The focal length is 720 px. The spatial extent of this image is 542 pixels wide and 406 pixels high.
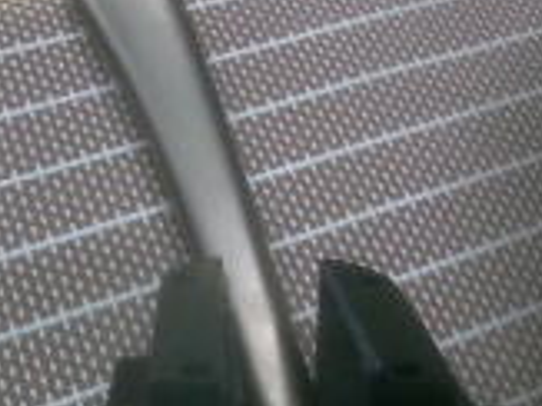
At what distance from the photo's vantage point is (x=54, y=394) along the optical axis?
10.2 centimetres

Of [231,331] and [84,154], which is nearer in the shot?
[231,331]

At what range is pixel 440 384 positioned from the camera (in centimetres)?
7.3

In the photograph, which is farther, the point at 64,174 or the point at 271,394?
the point at 64,174

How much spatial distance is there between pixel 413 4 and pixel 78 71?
6.7 centimetres

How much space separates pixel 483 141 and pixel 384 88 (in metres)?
0.021

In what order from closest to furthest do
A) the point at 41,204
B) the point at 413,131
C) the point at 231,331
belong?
the point at 231,331
the point at 41,204
the point at 413,131

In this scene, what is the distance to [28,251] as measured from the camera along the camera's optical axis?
111 millimetres

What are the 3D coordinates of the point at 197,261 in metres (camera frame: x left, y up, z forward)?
(0.010, -0.008, 0.097)

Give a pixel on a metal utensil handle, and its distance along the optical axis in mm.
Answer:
(164, 91), 123 mm

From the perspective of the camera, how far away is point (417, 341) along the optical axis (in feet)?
0.259

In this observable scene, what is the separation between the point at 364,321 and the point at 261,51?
0.229 ft

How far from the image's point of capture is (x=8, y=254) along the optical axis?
11.0cm

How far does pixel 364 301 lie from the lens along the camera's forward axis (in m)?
0.086

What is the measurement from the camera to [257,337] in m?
0.093

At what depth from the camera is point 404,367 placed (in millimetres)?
75

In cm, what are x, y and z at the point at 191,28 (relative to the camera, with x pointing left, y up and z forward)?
(1.5, 3.1, 13.3)
